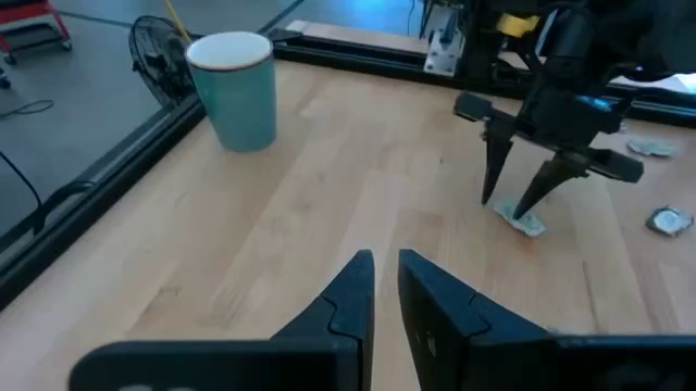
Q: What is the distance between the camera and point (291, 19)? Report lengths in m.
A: 3.077 meters
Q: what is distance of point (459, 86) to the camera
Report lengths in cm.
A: 55.9 centimeters
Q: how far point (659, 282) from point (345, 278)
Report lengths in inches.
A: 15.0 inches
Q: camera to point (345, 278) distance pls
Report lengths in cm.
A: 8.4 centimeters
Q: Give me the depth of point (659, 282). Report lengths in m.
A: 0.325 meters
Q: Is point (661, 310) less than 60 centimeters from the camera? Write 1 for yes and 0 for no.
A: 1
